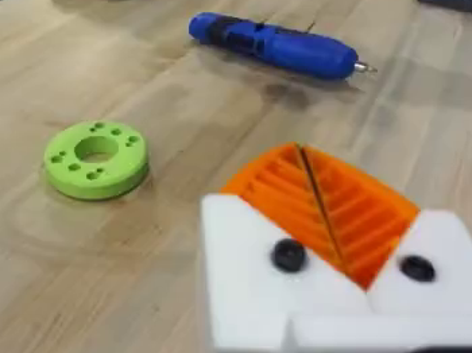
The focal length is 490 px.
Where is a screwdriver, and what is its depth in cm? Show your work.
Pixel: (275, 42)
Edges: (273, 65), (282, 27)
Size in pixels = sqrt((282 - 273)^2 + (65 - 27)^2) = 39 px
True size ≈ 4.5 cm
Depth = focal length * true size / size in pixels = 490 * 4.5 / 39 = 56.5 cm
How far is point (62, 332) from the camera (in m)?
0.31
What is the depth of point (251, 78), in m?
0.56
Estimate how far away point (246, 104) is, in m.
0.52
